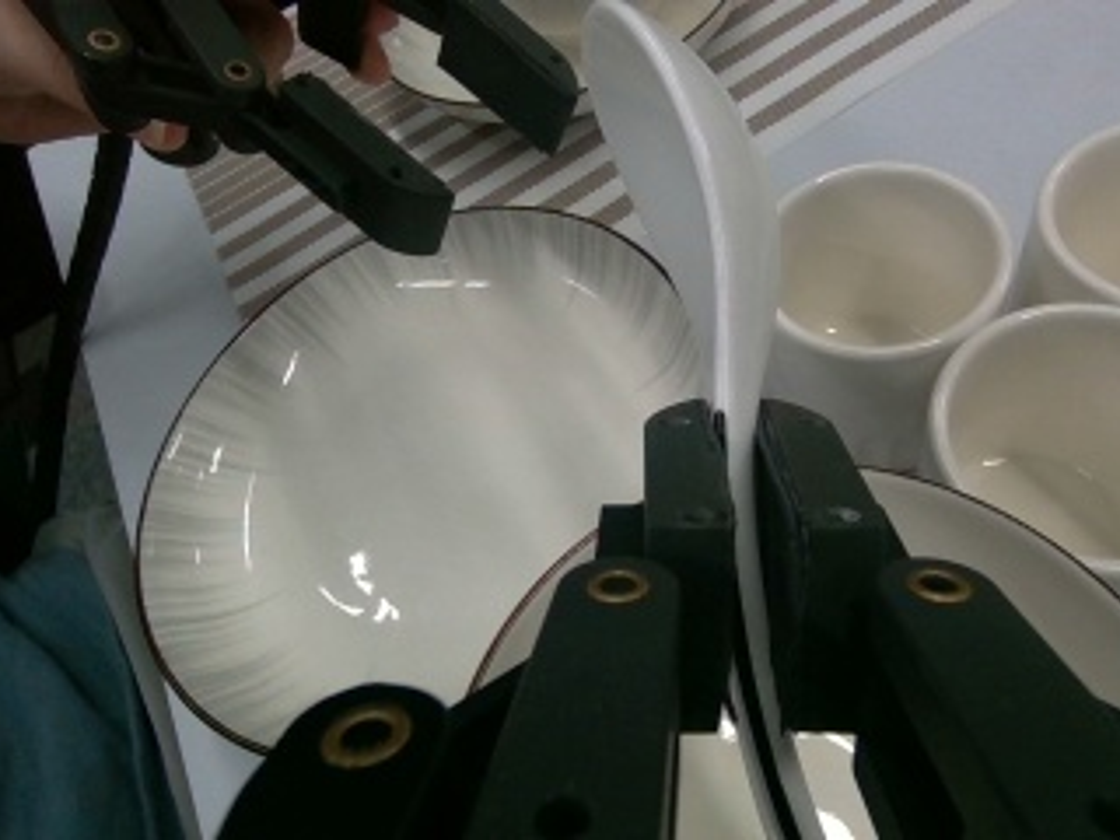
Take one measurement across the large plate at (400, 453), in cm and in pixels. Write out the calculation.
Real size: about 18.0 cm
Edges: (183, 699), (606, 232)
Apparent size = sqrt((606 - 183)^2 + (699 - 232)^2) = 630 px
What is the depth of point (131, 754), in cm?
24.6
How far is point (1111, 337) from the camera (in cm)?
16.6
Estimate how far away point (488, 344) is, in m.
0.27
